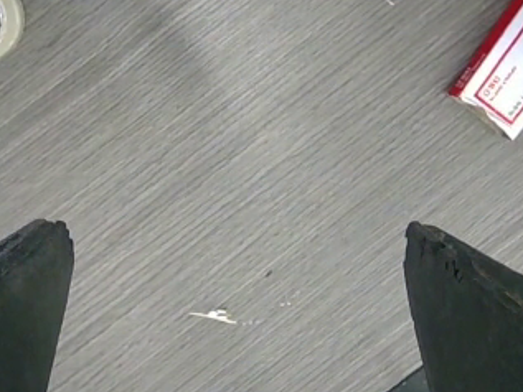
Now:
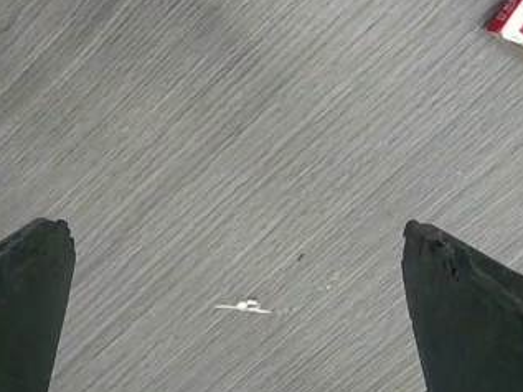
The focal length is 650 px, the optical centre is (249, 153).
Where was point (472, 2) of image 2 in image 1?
[427, 72]
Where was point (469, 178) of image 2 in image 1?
[413, 217]
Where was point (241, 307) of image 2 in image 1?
[212, 315]
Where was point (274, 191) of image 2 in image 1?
[253, 212]
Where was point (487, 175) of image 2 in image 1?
[427, 216]
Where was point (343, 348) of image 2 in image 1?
[295, 362]
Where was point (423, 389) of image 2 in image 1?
out of view
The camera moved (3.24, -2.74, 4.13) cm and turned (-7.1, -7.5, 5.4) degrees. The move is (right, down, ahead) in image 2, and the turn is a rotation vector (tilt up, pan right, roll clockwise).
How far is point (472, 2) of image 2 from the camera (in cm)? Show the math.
Same point in image 1: (427, 72)
Lens distortion: small
Without the rotation = (427, 72) rotated by (7.1, 7.5, -5.4) degrees = (515, -39)
Disparity in x = 515 − 472 = 43 px
Pixels from centre = 515 − 249 = 266 px
Depth = (focal length × move right − pixels from centre × move ahead) ÷ disparity = (650 × 3.24 − 266 × 4.13) ÷ 43 = (2106 − 1098.58) ÷ 43 = 1007.42 ÷ 43 = 23.4 cm
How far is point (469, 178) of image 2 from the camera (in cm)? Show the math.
Same point in image 1: (413, 217)
Lens distortion: small
Without the rotation = (413, 217) rotated by (7.1, 7.5, -5.4) degrees = (508, 117)
Disparity in y = 117 − 178 = -61 px
Pixels from centre = 117 − 153 = -36 px
Depth = (focal length × move down − pixels from centre × move ahead) ÷ disparity = (650 × (-2.74) − (-36) × 4.13) ÷ (-61) = (-1781 − (-148.68)) ÷ (-61) = -1632.32 ÷ (-61) = 26.8 cm
